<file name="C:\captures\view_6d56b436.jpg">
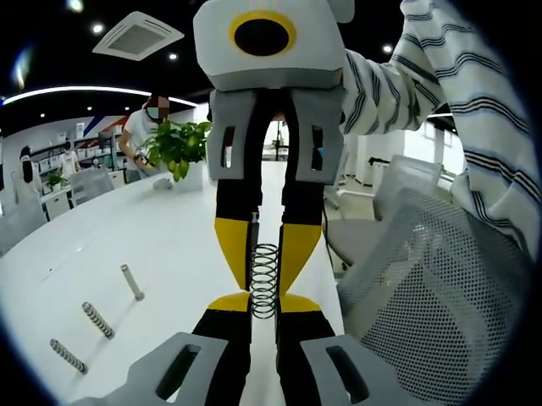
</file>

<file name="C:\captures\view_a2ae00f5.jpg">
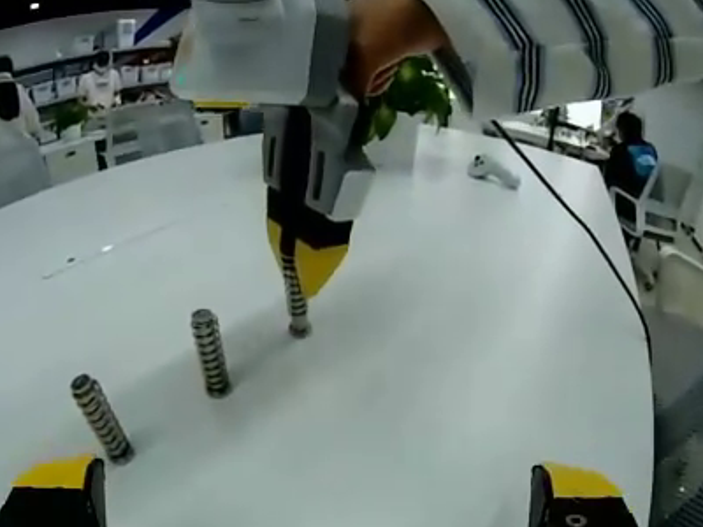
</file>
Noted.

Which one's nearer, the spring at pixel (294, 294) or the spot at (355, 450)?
the spot at (355, 450)
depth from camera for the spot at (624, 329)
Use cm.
The camera is 29.4 cm from the spot at (624, 329).
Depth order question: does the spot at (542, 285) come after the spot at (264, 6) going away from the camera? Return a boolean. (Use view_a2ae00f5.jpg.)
True
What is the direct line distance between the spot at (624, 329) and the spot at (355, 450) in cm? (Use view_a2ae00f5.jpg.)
Best guess: 29.7 cm.
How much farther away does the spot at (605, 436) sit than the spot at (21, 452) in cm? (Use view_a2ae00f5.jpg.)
Roughly 4.6 cm farther from the camera.
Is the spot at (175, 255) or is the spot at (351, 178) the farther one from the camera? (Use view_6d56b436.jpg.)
That's the spot at (351, 178).
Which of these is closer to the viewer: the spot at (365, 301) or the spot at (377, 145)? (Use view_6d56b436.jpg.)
Should be the spot at (365, 301).
